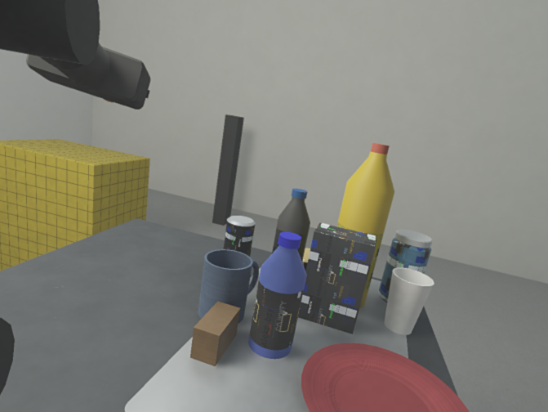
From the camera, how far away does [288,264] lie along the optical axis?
45.9 centimetres

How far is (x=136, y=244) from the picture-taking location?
0.79 metres

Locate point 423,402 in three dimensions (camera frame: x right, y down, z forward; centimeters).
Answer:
(19.5, 25.7, 44.3)

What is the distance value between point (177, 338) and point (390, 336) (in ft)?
1.17

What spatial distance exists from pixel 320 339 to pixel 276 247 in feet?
0.66

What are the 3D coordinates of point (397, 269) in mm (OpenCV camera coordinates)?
(224, 116, 622)

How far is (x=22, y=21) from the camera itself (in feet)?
0.88

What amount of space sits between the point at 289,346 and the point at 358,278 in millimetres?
155

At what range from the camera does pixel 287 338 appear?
0.48 metres

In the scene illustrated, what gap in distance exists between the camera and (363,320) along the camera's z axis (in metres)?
0.62

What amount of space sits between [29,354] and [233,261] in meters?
0.30

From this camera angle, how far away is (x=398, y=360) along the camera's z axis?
19.87 inches

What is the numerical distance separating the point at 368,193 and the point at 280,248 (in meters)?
0.22

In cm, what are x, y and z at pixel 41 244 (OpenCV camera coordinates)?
(-109.1, 18.2, 160.7)

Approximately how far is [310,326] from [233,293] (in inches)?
6.01

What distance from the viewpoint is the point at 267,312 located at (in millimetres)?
467

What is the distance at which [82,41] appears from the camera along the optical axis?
301mm

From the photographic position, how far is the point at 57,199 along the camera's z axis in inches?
60.35
